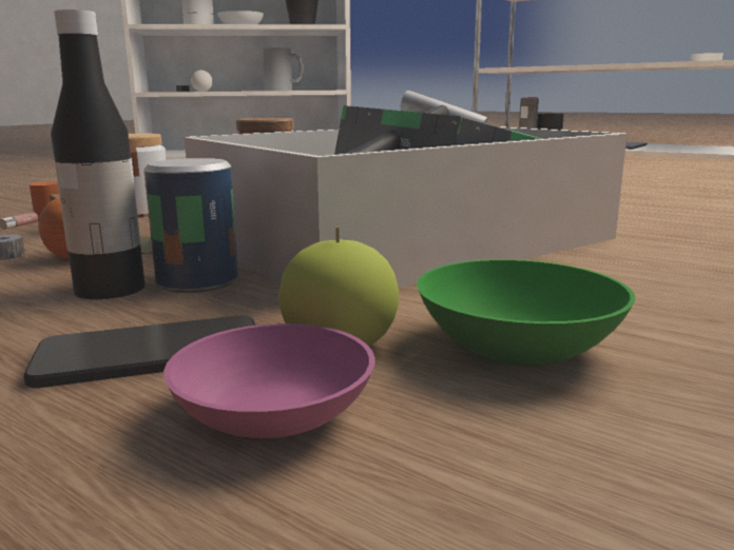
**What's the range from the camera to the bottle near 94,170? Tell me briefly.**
Measured from the camera, the bottle near 94,170 is 0.496 meters away.

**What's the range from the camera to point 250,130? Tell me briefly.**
Measured from the camera, point 250,130 is 0.787 meters away.

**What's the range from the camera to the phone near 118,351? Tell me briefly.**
Measured from the camera, the phone near 118,351 is 0.399 meters away.

